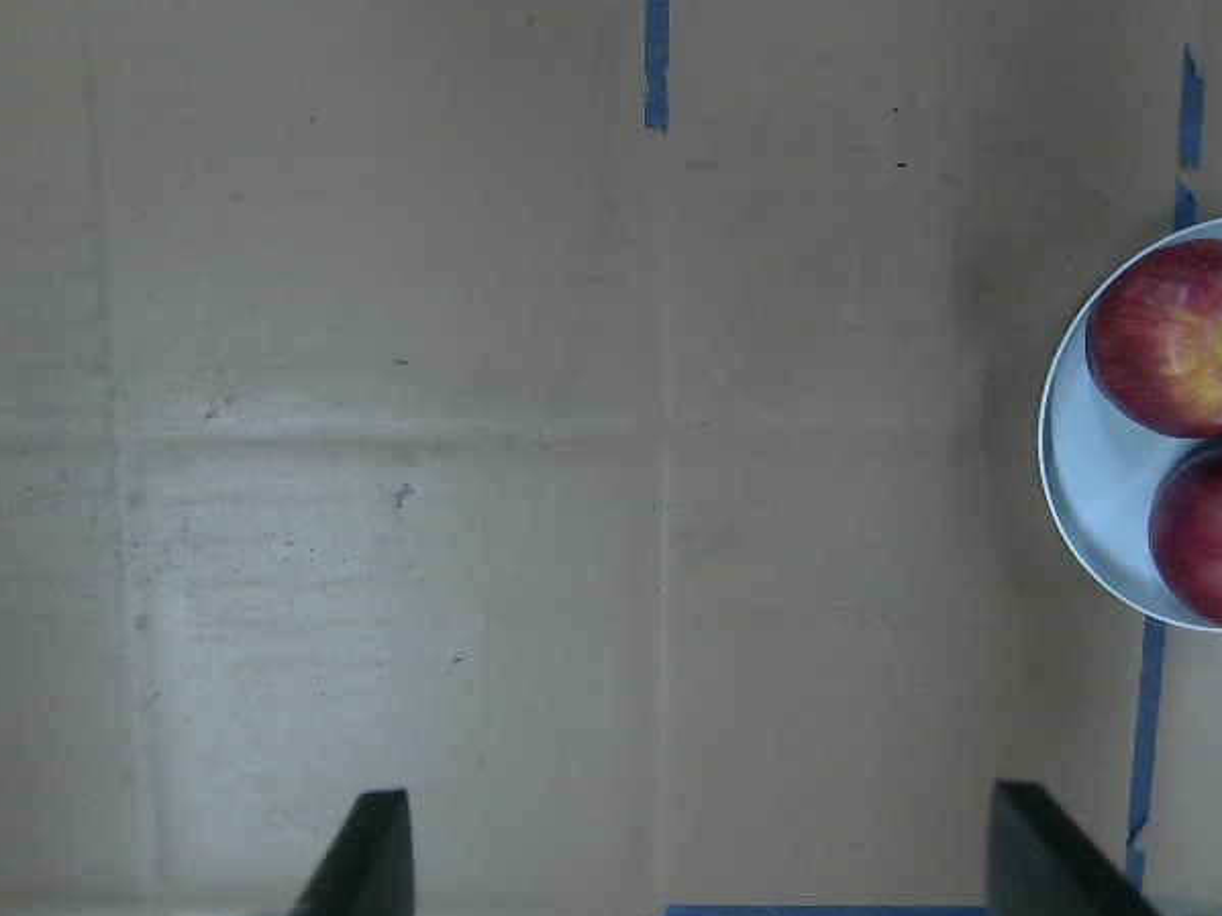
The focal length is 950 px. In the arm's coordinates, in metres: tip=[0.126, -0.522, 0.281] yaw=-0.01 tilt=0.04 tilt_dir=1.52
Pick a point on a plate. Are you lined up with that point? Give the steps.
Plate: at (1102, 462)
Going straight down, the gripper lands at: (655, 558)
Offset right in the picture ≈ 0.202 m
Offset up in the picture ≈ 0.041 m
Picture right, in the arm's axes = (cos(yaw), sin(yaw)) = (cos(-0.01), sin(-0.01)) = (1.000, -0.010)
Picture up, in the arm's axes = (-sin(yaw), cos(yaw)) = (0.010, 1.000)
Move = offset right × picture right + offset up × picture up = 0.202 × (1.000, -0.010) + 0.041 × (0.010, 1.000) = (0.202, 0.039) m
New position = tip + move = (0.126, -0.522) + (0.202, 0.039) = (0.328, -0.483) m
Length of the move = √(0.202² + 0.039²) = 0.206 m
Lined up (within 0.02 m)? 0.206 ≥ 0.02, so no
